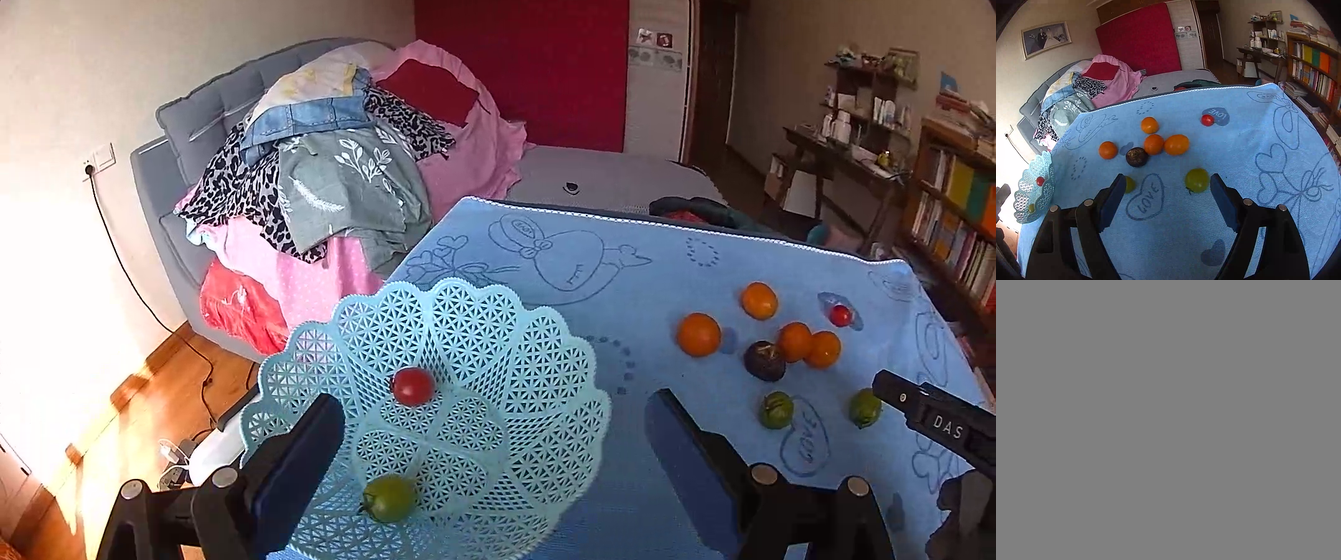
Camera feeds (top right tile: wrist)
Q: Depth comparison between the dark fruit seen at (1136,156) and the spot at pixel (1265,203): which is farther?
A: dark fruit seen at (1136,156)
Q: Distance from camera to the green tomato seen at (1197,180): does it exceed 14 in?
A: No.
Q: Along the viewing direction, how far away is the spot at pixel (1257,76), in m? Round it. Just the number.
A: 1.98
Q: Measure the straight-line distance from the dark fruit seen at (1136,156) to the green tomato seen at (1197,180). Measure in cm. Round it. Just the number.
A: 11
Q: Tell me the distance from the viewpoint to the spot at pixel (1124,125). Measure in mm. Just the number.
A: 334
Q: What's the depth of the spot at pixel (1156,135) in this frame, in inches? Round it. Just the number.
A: 9
